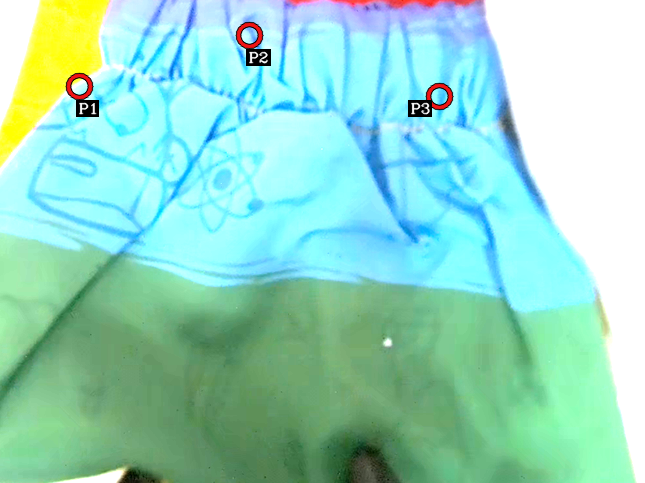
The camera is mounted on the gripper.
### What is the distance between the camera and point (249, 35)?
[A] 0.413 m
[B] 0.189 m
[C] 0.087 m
C

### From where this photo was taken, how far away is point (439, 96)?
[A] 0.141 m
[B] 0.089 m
B

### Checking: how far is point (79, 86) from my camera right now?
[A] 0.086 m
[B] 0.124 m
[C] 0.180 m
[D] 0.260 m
A

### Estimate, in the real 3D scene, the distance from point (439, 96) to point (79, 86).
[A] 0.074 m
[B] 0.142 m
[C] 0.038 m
A

